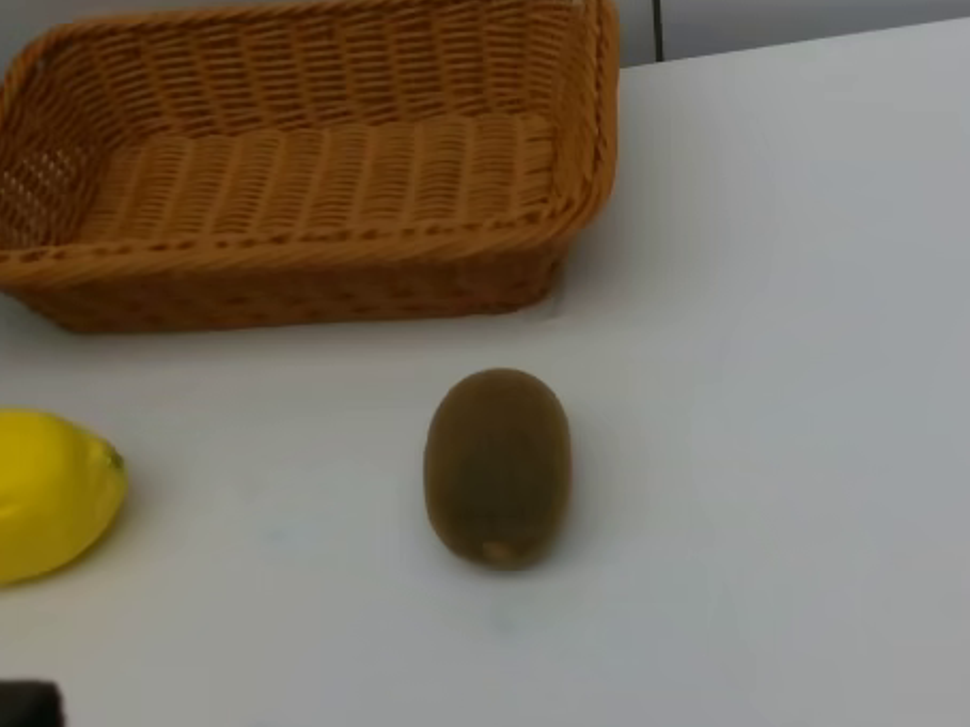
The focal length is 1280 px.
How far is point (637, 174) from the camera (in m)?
0.603
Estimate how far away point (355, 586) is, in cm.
46.6
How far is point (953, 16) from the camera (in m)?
0.662
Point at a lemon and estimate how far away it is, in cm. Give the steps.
Location: (1, 495)
Endpoints: (5, 411), (5, 584)
Size in the image = 584 - 411 = 173 px
Physical size: about 6.3 cm
Depth = focal length * physical size / size in the image = 1280 * 6.3 / 173 = 46.6 cm
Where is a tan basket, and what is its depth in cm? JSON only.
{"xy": [389, 155], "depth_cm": 64.4}
